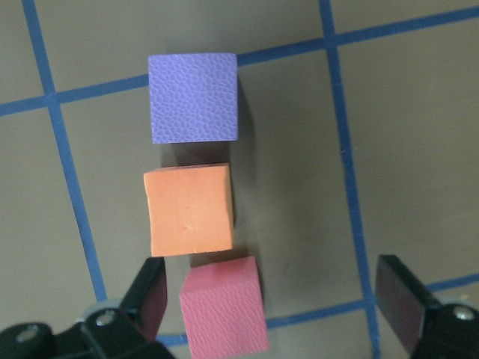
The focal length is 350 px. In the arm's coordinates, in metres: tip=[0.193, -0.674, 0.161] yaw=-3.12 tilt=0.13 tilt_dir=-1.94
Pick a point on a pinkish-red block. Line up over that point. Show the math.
Pinkish-red block: at (220, 295)
Spot straight below the gripper: (254, 207)
Error right in the image: about -0.028 m
Error up in the image: about -0.056 m
Image right, in the arm's axes = (cos(yaw), sin(yaw)) = (cos(-3.12), sin(-3.12)) = (-1.000, -0.022)
Image up, in the arm's axes = (-sin(yaw), cos(yaw)) = (0.022, -1.000)
Move = error right * image right + error up * image up = -0.028 * (-1.000, -0.022) + (-0.056) * (0.022, -1.000) = (0.027, 0.057) m
New position = tip + move = (0.193, -0.674) + (0.027, 0.057) = (0.220, -0.617) m
Distance to move = sqrt(0.027^2 + 0.057^2) = 0.063 m
Lined up before the move (within 0.02 m)? 0.063 >= 0.02, so no
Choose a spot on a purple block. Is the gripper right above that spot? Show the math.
Purple block: at (193, 86)
Spot straight below the gripper: (254, 207)
Error right in the image: about -0.043 m
Error up in the image: about 0.095 m
Image right, in the arm's axes = (cos(yaw), sin(yaw)) = (cos(-3.12), sin(-3.12)) = (-1.000, -0.022)
Image up, in the arm's axes = (-sin(yaw), cos(yaw)) = (0.022, -1.000)
Move = error right * image right + error up * image up = -0.043 * (-1.000, -0.022) + 0.095 * (0.022, -1.000) = (0.045, -0.094) m
New position = tip + move = (0.193, -0.674) + (0.045, -0.094) = (0.238, -0.768) m
Distance to move = sqrt(0.045^2 + (-0.094)^2) = 0.104 m
Lined up (within 0.02 m)? 0.104 >= 0.02, so no
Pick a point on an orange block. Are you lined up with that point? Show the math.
Orange block: at (190, 209)
Spot straight below the gripper: (254, 207)
Error right in the image: about -0.048 m
Error up in the image: about 0.011 m
Image right, in the arm's axes = (cos(yaw), sin(yaw)) = (cos(-3.12), sin(-3.12)) = (-1.000, -0.022)
Image up, in the arm's axes = (-sin(yaw), cos(yaw)) = (0.022, -1.000)
Move = error right * image right + error up * image up = -0.048 * (-1.000, -0.022) + 0.011 * (0.022, -1.000) = (0.048, -0.010) m
New position = tip + move = (0.193, -0.674) + (0.048, -0.010) = (0.241, -0.684) m
Distance to move = sqrt(0.048^2 + (-0.010)^2) = 0.049 m
Lined up (within 0.02 m)? 0.049 >= 0.02, so no
